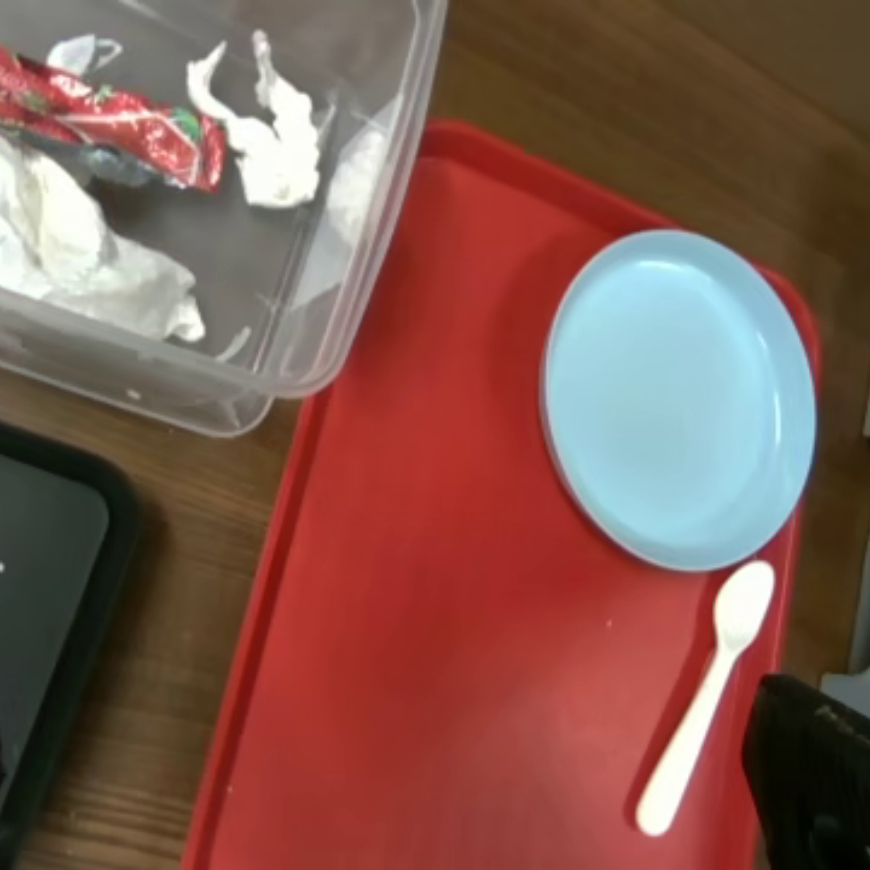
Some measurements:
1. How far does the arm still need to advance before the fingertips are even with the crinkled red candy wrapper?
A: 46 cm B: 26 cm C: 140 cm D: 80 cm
B: 26 cm
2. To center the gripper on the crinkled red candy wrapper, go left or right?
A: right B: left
B: left
